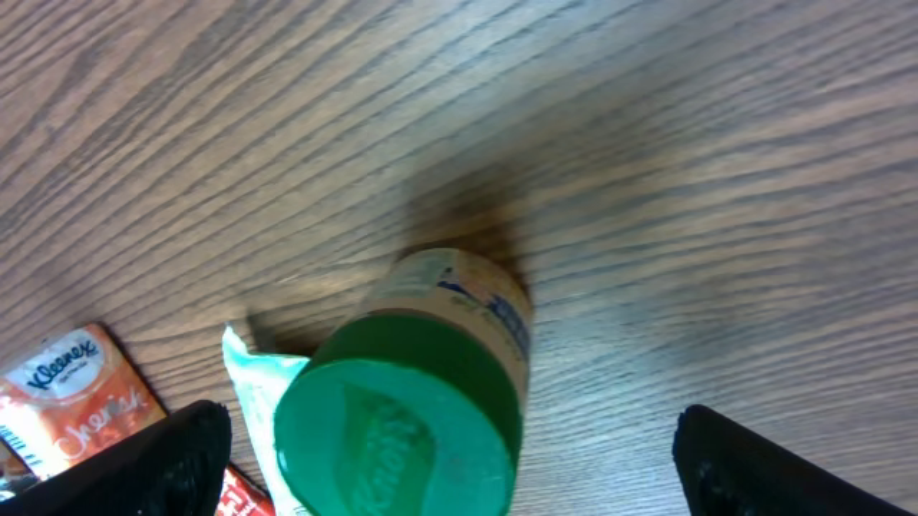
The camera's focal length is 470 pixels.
Prompt: How much lateral travel brings the tool tip in line with the pale green crinkled plastic packet, in m?
Response: Left by 0.079 m.

Prompt: In gripper-forward terms, how far away is the pale green crinkled plastic packet from the tips, in m?
Response: 0.080 m.

